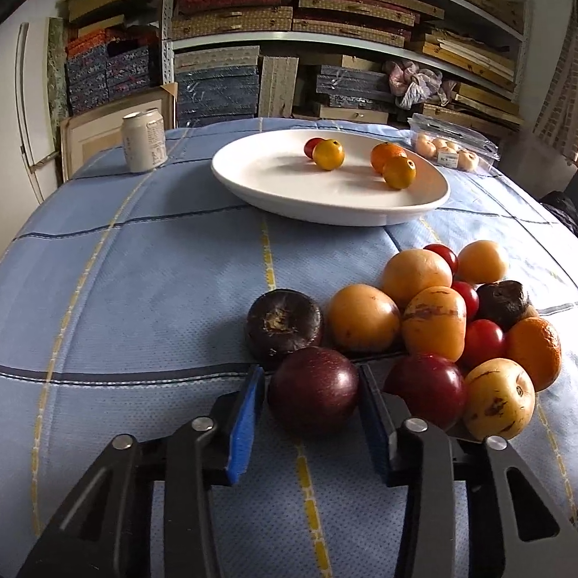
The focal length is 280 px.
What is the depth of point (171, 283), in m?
0.177
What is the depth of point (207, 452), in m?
0.069
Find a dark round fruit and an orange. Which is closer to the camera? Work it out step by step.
Dark round fruit: pixel (312, 394), depth: about 9.8 cm
Orange: pixel (385, 150), depth: about 29.2 cm
Compare the depths: 9.8 < 29.2
Answer: dark round fruit
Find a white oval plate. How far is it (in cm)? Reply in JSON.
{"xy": [265, 168], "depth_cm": 30.1}
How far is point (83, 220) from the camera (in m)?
0.227
